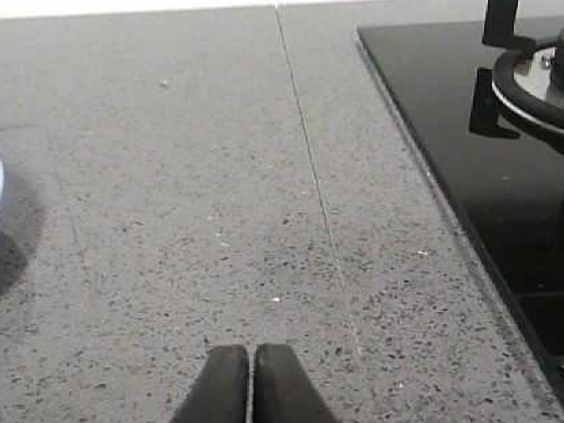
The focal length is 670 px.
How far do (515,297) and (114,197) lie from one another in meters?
0.19

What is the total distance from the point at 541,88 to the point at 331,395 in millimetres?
273

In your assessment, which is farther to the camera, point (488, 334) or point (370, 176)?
point (370, 176)

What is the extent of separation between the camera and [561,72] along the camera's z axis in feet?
1.36

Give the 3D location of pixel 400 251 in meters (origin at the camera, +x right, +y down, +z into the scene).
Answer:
(0.051, 0.017, 0.288)

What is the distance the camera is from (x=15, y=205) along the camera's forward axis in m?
0.33

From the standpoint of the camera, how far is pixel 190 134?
1.302ft

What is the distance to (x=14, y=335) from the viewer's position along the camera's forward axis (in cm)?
24.9

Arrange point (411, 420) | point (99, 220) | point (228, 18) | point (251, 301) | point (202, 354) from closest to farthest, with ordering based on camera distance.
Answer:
point (411, 420) < point (202, 354) < point (251, 301) < point (99, 220) < point (228, 18)

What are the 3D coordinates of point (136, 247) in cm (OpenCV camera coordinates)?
(-6.5, 1.6, 29.7)

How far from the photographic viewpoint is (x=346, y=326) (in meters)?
0.25

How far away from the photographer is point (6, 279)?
27.8cm

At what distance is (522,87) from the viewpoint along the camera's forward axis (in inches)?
16.45

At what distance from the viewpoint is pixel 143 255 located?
11.49 inches

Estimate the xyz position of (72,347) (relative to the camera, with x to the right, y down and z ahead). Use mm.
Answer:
(-77, 50, 242)

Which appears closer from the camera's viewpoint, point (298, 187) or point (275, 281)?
point (275, 281)

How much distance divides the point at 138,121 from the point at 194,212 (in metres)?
0.12

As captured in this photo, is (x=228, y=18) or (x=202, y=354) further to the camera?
(x=228, y=18)

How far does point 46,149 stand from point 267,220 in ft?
0.50

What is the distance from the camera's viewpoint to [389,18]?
58.6cm

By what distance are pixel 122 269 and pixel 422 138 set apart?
0.599ft

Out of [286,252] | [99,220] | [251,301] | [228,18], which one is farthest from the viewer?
[228,18]
